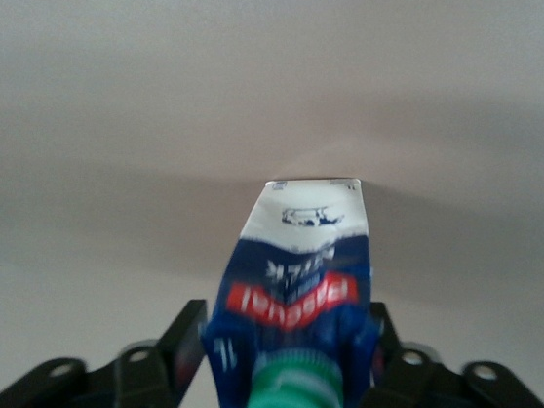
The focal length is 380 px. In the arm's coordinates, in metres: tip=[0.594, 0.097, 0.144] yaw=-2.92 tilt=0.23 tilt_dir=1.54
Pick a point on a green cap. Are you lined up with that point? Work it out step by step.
Green cap: pixel (297, 386)
Spot straight below the gripper: (289, 319)
Offset right in the image ≈ 0.007 m
Offset up in the image ≈ 0.003 m
Image right, in the arm's axes = (cos(yaw), sin(yaw)) = (cos(-2.92), sin(-2.92)) = (-0.976, -0.220)
Image up, in the arm's axes = (-sin(yaw), cos(yaw)) = (0.220, -0.976)
Move = offset right * image right + offset up * image up = 0.007 * (-0.976, -0.220) + 0.003 * (0.220, -0.976) = (-0.006, -0.004) m
New position = tip + move = (0.594, 0.097) + (-0.006, -0.004) = (0.588, 0.093) m
Distance to move = sqrt((-0.006)^2 + (-0.004)^2) = 0.007 m
Lined up (within 0.02 m)? 0.007 < 0.02, so yes
